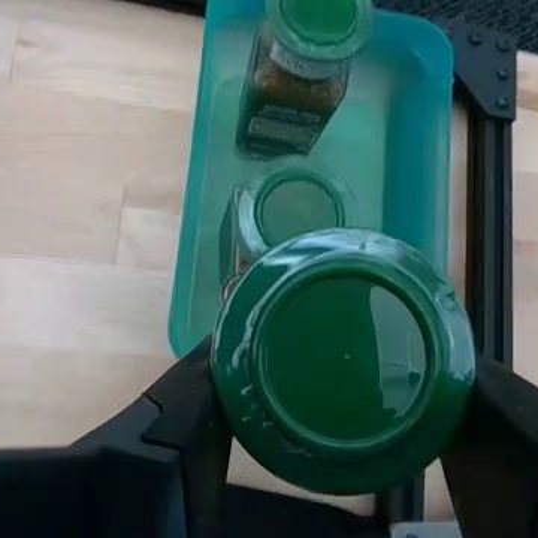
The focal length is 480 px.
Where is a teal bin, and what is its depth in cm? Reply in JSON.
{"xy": [381, 150], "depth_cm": 30.5}
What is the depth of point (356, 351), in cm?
8.0
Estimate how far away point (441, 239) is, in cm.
24.4
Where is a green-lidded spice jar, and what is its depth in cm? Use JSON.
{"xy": [344, 365], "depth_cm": 7.9}
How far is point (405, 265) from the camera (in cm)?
8.2
